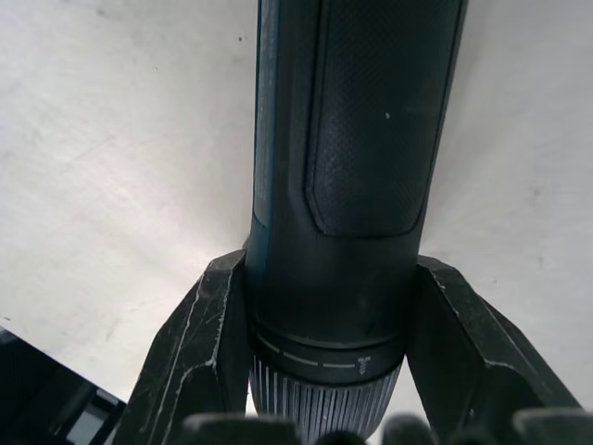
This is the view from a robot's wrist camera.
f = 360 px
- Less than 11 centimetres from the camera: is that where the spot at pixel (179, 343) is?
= yes
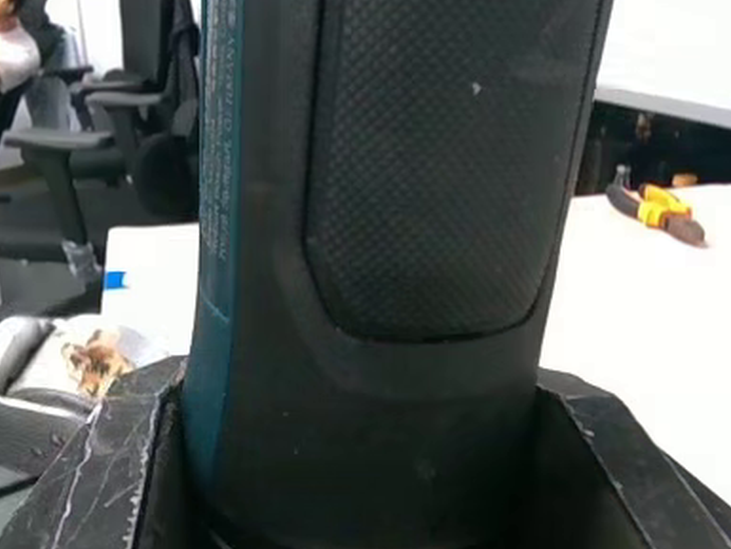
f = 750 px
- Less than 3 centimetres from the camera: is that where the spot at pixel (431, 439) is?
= no
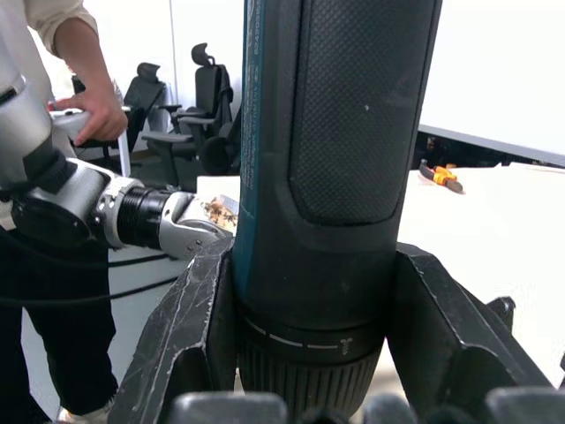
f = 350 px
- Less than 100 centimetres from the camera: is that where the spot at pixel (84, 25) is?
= yes
